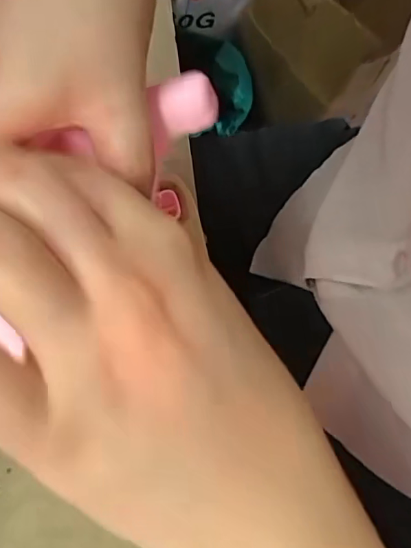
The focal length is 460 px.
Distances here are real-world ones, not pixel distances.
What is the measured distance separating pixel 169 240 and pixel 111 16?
0.246 ft

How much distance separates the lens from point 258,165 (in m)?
0.494

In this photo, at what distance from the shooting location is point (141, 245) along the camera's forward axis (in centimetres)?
11.8

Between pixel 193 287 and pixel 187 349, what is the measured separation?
0.052 ft

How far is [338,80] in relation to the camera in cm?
77.0

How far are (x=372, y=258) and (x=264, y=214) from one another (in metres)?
0.240

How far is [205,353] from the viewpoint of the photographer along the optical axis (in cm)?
12.0

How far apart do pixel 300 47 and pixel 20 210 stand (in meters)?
0.793

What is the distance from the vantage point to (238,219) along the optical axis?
506 millimetres

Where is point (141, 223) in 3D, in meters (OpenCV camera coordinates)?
(-0.018, -0.014, 0.124)

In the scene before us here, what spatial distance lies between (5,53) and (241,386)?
12.1 cm

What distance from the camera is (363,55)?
72.4 centimetres

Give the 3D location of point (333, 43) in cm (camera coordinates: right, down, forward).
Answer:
(19.9, -36.9, 73.7)

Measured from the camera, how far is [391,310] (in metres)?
0.273

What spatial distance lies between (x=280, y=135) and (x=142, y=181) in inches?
14.33

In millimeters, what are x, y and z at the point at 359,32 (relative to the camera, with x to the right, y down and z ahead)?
(227, -367, 706)

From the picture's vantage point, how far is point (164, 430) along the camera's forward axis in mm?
110

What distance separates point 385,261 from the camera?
0.271 meters
